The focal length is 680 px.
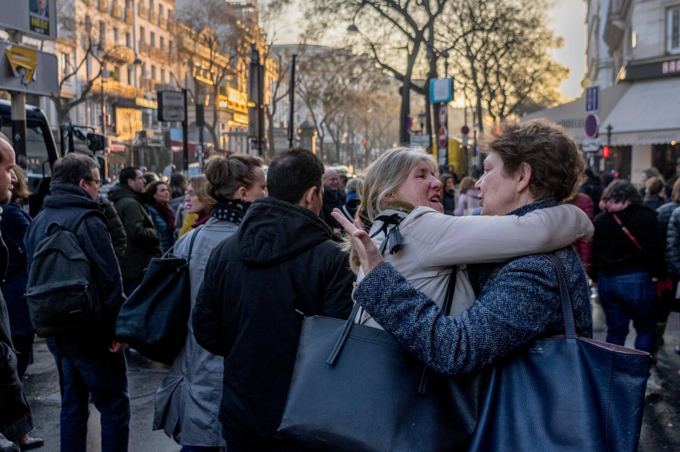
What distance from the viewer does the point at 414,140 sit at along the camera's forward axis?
19.9 m

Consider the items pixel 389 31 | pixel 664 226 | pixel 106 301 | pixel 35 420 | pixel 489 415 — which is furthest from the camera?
pixel 389 31

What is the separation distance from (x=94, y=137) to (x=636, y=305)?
12.1 meters

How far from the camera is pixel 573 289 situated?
1777mm

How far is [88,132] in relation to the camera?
15.2m

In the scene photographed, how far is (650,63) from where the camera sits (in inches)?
928

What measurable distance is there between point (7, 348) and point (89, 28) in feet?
133

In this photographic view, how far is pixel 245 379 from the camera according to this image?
2.68m

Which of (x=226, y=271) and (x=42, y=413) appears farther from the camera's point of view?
(x=42, y=413)

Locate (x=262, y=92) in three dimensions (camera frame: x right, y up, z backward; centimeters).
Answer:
(-166, 288, -1459)

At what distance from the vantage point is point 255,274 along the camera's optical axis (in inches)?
106

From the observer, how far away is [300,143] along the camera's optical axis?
38461 mm

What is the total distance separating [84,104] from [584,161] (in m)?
48.9

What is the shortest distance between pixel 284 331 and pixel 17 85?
18.0ft

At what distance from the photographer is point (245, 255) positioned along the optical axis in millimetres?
2666

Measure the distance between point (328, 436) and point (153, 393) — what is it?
4.62 meters

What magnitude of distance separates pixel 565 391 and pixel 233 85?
65698 millimetres

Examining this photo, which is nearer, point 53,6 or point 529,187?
point 529,187

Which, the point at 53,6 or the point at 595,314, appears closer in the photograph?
the point at 53,6

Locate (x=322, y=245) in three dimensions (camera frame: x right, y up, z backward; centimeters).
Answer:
(-7, -8, -272)

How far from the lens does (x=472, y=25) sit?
25173mm

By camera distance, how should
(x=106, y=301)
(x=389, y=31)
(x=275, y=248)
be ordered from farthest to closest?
(x=389, y=31)
(x=106, y=301)
(x=275, y=248)

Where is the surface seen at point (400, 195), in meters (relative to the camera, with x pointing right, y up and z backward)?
(0.21, 0.10, -2.30)
